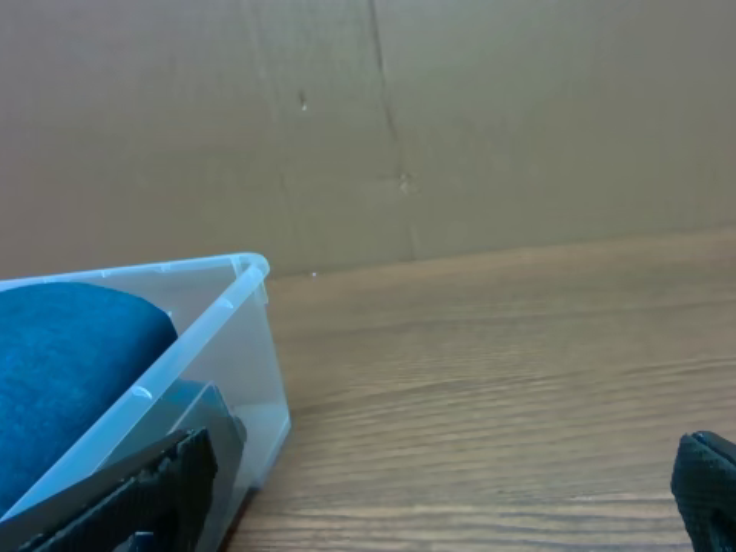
Check: the blue cloth seen at (x=60, y=342) lies to the left of the end effector?
A) No B) Yes
B

Check: the container seen at (x=200, y=278) lies to the left of the end effector?
A) Yes B) No
A

Forward distance along the approach axis, fingertips to the blue cloth seen at (x=60, y=342)?
A) 29 cm B) 57 cm C) 114 cm D) 14 cm
D

